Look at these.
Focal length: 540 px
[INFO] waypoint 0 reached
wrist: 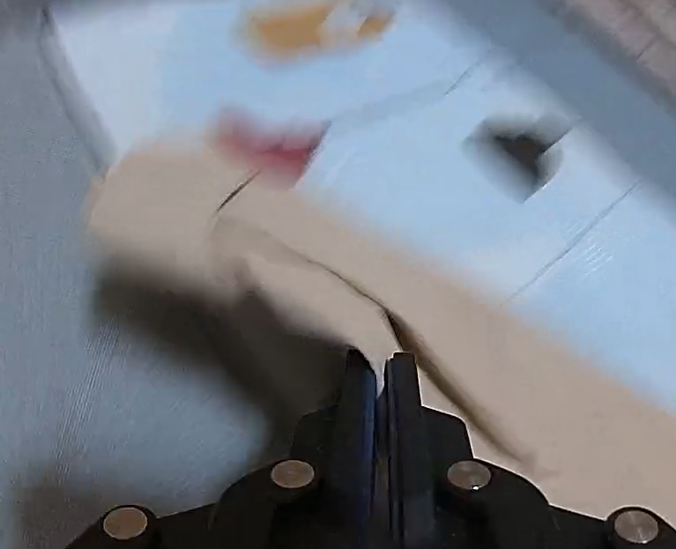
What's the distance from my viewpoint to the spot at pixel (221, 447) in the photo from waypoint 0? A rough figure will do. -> 19 cm
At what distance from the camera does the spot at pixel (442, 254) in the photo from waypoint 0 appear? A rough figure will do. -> 27 cm
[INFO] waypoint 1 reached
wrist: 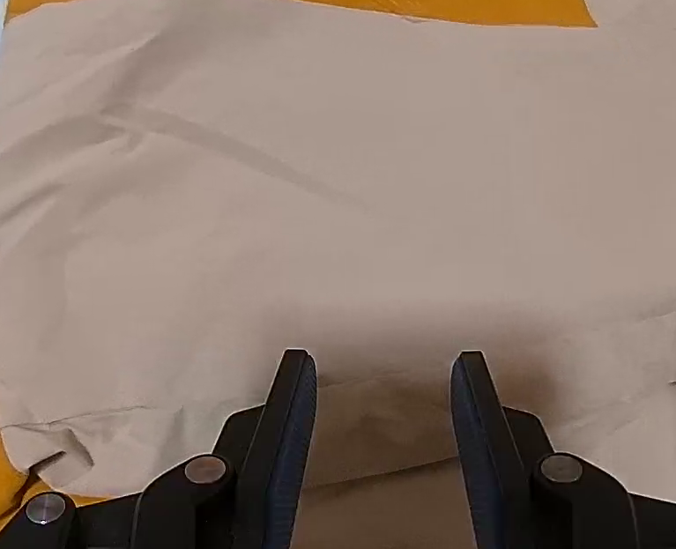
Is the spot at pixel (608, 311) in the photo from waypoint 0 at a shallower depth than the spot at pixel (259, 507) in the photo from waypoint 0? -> nope
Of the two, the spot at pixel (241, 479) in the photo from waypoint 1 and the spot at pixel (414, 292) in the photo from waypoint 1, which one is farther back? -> the spot at pixel (414, 292) in the photo from waypoint 1
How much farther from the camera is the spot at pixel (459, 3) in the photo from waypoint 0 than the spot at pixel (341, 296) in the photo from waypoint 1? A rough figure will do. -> 28 cm
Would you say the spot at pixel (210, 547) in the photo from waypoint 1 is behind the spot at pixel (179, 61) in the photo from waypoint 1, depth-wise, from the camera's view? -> nope
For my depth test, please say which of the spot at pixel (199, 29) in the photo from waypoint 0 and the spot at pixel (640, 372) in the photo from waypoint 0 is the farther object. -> the spot at pixel (199, 29) in the photo from waypoint 0
